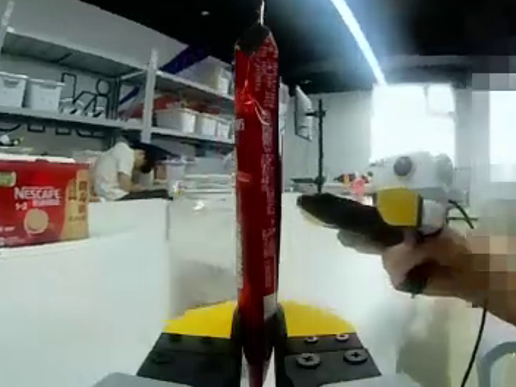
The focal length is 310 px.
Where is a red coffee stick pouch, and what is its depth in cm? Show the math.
Location: (257, 52)
Edges: (236, 203), (278, 202)
Span in pixels = sqrt((278 - 236)^2 + (203 - 202)^2) = 42 px
Physical span ≈ 1.2 cm
Depth = focal length * physical span / span in pixels = 310 * 1.2 / 42 = 8.9 cm
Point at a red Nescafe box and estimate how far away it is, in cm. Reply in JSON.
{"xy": [35, 198], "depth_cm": 48.3}
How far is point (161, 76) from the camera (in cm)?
288.7
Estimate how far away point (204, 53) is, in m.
4.29
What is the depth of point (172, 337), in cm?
7.9
